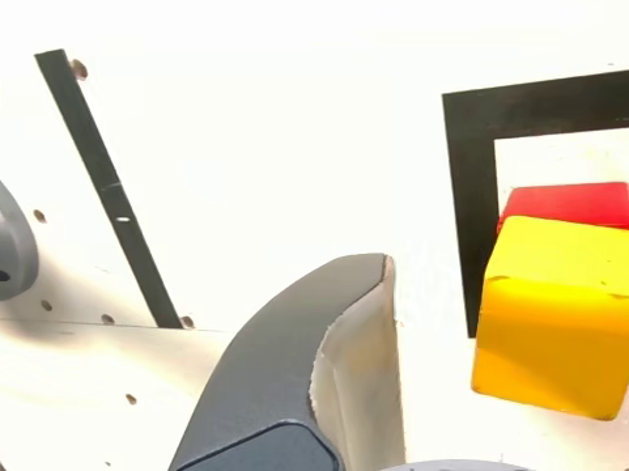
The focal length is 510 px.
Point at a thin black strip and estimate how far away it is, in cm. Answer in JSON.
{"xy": [107, 175], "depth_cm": 25.9}
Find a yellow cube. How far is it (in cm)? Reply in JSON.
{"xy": [564, 315], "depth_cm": 12.4}
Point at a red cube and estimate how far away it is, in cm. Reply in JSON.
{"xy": [566, 203], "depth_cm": 17.3}
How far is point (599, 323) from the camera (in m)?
0.121
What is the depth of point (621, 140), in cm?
17.5
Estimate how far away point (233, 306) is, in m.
0.277
